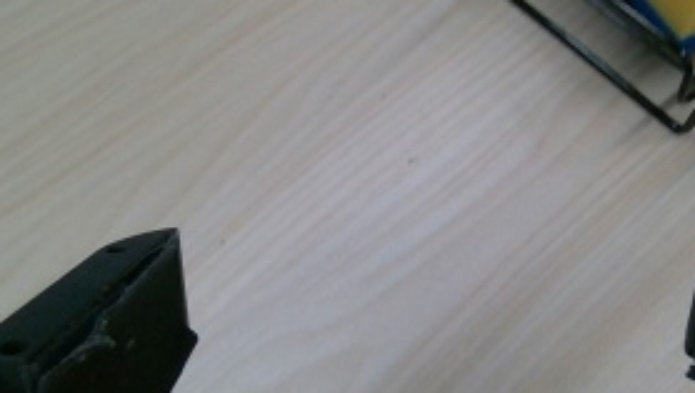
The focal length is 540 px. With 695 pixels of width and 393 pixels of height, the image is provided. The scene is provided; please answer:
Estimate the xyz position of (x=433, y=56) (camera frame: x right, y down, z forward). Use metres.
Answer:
(0.044, -0.071, 0.276)

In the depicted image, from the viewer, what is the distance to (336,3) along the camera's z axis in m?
0.303

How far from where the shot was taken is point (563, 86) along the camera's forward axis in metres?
0.255

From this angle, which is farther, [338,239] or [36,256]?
[36,256]

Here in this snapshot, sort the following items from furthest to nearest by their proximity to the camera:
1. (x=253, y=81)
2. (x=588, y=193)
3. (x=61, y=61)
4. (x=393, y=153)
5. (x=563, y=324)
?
1. (x=61, y=61)
2. (x=253, y=81)
3. (x=393, y=153)
4. (x=588, y=193)
5. (x=563, y=324)

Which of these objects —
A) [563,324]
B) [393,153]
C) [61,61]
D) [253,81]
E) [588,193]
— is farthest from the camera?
[61,61]

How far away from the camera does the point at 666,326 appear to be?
19.8cm

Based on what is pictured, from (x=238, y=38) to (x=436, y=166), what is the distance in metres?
0.134

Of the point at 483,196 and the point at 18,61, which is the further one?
the point at 18,61

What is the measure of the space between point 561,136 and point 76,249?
0.747ft

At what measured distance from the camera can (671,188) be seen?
0.730 ft

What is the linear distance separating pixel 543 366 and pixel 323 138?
0.463 feet

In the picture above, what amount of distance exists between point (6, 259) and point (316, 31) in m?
0.186

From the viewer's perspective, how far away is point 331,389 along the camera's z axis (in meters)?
0.208

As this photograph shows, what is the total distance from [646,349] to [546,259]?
0.165 ft

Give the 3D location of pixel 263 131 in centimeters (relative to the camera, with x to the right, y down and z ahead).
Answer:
(-4.0, -3.1, 27.1)

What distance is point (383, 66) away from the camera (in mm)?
278

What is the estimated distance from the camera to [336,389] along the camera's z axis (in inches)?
8.19

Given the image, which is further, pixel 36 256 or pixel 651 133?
pixel 36 256

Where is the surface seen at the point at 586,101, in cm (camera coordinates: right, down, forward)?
(11.2, -4.5, 24.9)

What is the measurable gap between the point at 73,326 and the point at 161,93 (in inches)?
9.63

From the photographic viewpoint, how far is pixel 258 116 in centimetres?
27.5

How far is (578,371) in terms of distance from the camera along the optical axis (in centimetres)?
19.6
